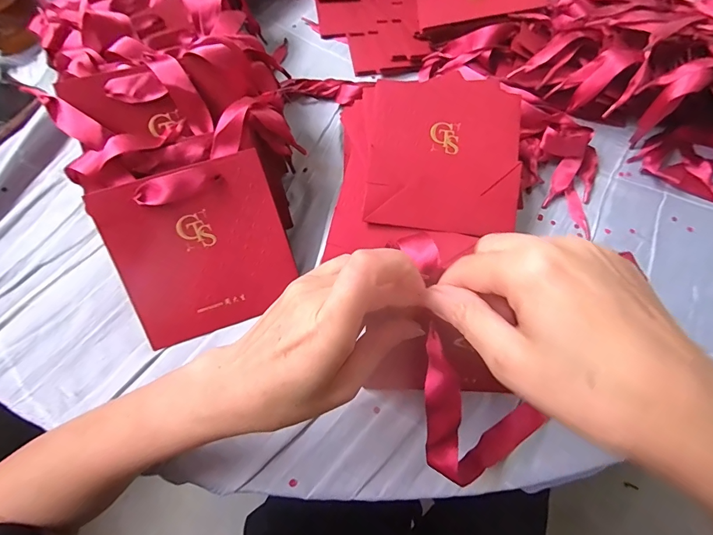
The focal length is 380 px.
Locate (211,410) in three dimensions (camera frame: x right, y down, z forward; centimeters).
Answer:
(-7.6, 7.5, 20.1)

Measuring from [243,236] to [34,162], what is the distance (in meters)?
0.281

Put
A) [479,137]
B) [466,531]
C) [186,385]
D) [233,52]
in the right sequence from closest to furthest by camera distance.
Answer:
1. [186,385]
2. [233,52]
3. [479,137]
4. [466,531]

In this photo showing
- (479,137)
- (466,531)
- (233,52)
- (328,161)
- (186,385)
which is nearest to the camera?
(186,385)

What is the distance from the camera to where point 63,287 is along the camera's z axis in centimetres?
36.5

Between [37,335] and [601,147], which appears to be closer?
[37,335]

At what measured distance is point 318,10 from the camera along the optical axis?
54.5 cm

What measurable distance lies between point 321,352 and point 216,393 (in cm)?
7.1

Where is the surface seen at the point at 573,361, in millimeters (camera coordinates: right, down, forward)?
(76, 33, 135)

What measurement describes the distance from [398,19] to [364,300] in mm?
472

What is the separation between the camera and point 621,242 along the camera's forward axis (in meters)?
0.373

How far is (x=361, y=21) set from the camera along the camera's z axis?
1.688 ft

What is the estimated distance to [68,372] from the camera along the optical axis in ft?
1.067

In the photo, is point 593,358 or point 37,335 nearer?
point 593,358

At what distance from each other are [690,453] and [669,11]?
0.470 meters

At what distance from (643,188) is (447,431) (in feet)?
1.160

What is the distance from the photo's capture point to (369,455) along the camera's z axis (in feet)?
0.972

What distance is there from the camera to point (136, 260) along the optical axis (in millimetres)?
321

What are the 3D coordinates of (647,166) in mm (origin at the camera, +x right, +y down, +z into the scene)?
(304, -105, 400)

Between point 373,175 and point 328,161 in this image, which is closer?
point 373,175

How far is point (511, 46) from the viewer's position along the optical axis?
430mm

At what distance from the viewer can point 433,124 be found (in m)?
0.359

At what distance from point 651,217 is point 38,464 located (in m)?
0.549
